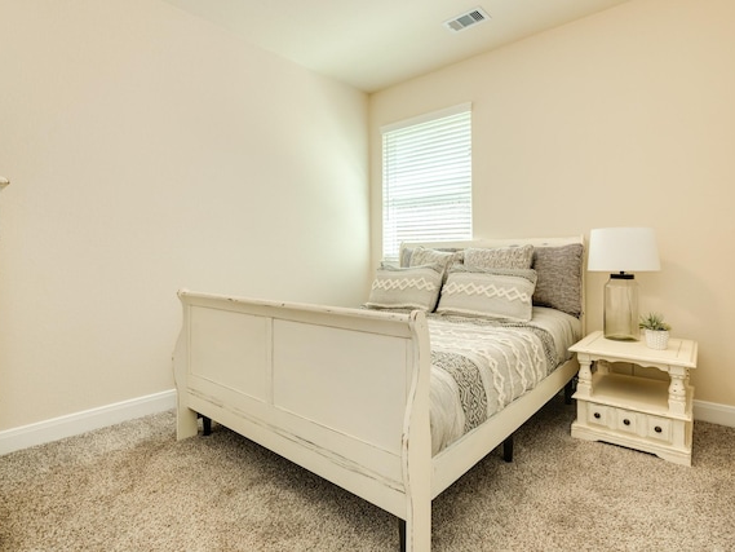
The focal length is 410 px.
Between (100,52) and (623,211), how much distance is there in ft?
10.8

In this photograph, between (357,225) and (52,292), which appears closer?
(52,292)

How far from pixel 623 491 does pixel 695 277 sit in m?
1.47

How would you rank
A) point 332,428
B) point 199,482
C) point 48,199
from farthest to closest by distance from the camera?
1. point 48,199
2. point 199,482
3. point 332,428

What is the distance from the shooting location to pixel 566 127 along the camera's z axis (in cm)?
290

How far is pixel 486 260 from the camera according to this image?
2851 mm

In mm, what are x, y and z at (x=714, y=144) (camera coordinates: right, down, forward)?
(1982, -752, 2395)

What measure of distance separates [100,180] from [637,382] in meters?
3.35

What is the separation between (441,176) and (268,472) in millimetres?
2674

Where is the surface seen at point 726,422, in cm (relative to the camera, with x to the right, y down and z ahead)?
(206, 84, 240)

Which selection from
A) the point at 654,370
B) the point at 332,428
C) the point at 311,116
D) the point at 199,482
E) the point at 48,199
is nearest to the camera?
the point at 332,428

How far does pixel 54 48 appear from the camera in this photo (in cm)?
212

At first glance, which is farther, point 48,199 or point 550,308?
point 550,308

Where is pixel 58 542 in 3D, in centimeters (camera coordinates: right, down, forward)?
(-105, 90, 137)

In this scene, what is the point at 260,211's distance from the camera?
3.11 metres

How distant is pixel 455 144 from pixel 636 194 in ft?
4.55

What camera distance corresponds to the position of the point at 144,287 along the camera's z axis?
8.18 feet

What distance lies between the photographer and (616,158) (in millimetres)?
2704

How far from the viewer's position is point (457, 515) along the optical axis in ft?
5.04

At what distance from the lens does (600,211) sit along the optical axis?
110 inches

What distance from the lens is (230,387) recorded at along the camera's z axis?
1903 millimetres

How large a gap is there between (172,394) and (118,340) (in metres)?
0.51

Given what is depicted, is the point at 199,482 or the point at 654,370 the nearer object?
the point at 199,482
